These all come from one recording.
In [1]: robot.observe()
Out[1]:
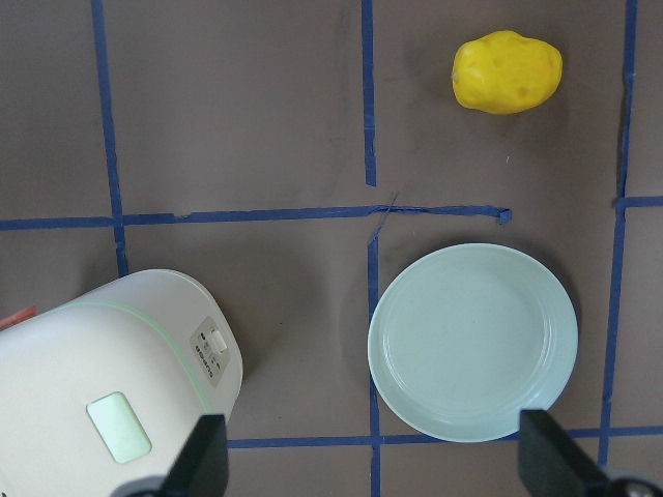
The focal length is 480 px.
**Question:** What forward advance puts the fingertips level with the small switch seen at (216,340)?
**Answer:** 23.0 cm

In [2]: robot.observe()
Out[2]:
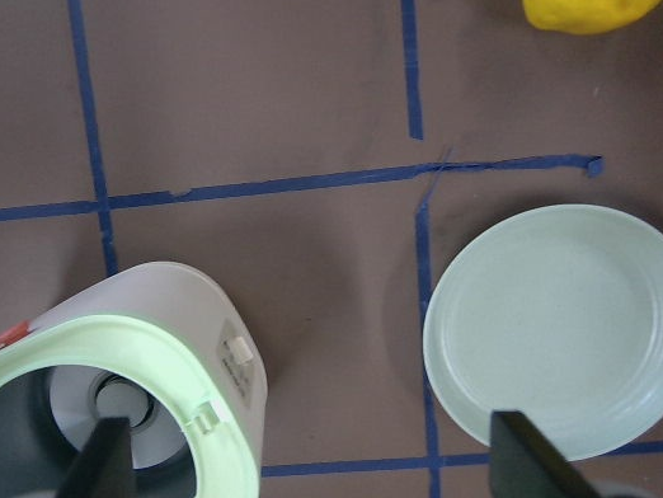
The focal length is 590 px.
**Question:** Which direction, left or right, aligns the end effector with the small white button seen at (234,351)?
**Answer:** left

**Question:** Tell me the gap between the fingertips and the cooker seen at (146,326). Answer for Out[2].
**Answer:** 15.8 cm

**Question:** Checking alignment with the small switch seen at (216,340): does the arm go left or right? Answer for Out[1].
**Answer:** left

